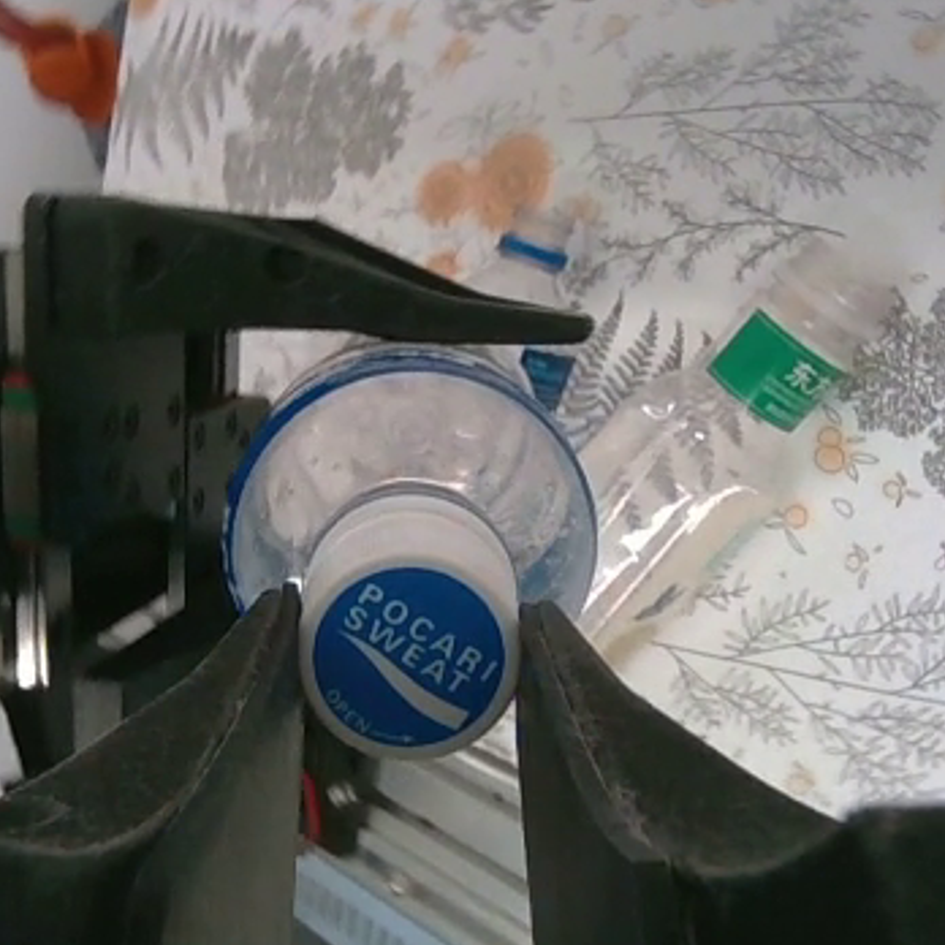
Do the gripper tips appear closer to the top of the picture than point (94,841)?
yes

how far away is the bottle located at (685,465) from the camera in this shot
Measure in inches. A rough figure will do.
roughly 16 inches

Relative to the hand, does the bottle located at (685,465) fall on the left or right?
right

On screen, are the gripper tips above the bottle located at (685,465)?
no

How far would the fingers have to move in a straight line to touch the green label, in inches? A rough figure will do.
roughly 9 inches

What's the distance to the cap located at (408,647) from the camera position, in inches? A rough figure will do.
roughly 5 inches

